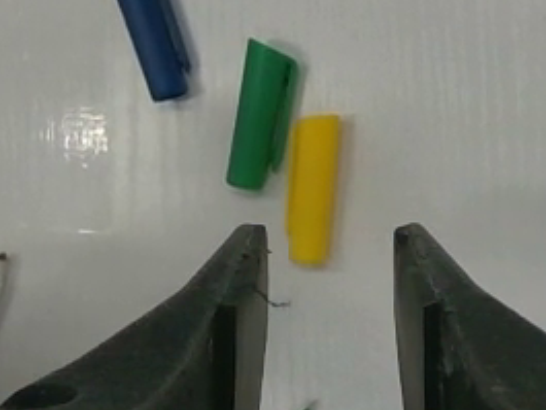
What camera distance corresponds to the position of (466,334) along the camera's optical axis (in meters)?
0.092

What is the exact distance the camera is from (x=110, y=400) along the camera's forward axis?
2.89 inches

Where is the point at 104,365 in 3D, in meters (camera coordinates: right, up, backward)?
(-0.017, -0.017, -0.087)

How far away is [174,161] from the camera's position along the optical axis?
0.246 meters

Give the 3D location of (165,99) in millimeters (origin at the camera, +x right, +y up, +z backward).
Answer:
(-31, 31, -240)

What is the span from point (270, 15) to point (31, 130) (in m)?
0.088

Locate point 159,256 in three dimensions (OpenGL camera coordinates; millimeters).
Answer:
(-34, -15, -251)

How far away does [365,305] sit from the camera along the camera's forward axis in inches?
9.00

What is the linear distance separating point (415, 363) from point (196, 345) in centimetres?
3.0

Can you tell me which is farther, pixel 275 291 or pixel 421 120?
pixel 275 291

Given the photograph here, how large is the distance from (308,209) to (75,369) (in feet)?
0.462

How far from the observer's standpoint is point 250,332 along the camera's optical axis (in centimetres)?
11.5

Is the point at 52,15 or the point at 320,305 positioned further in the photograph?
the point at 52,15

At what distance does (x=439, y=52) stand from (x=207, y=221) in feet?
0.277

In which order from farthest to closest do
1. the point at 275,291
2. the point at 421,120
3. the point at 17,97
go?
the point at 17,97 > the point at 275,291 > the point at 421,120

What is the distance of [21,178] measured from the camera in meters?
0.266

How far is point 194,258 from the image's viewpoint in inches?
9.71

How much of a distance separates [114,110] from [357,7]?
0.082 metres

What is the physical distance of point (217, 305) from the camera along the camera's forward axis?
104 millimetres

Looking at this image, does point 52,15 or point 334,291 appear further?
point 52,15

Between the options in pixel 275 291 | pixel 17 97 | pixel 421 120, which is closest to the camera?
pixel 421 120

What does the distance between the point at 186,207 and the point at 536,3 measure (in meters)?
0.116

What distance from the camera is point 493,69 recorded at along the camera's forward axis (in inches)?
8.23
